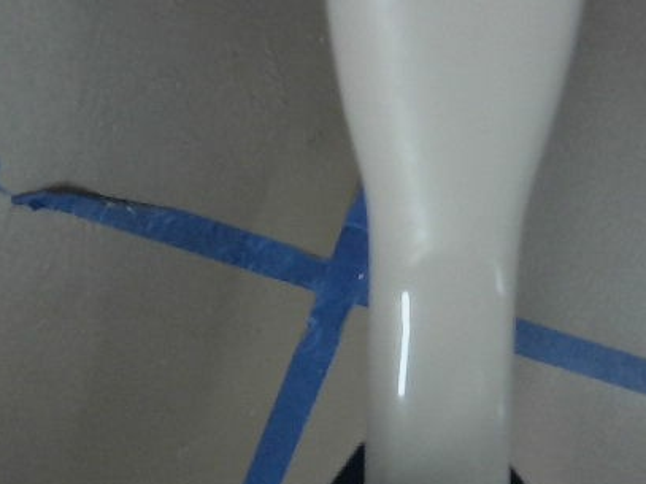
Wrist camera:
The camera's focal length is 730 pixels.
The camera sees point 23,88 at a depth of 163mm.
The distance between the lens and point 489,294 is 110mm.
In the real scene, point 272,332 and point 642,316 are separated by 93mm, point to point.
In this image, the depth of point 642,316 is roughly 180mm.
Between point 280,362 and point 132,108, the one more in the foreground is point 132,108.
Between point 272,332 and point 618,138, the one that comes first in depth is point 618,138.
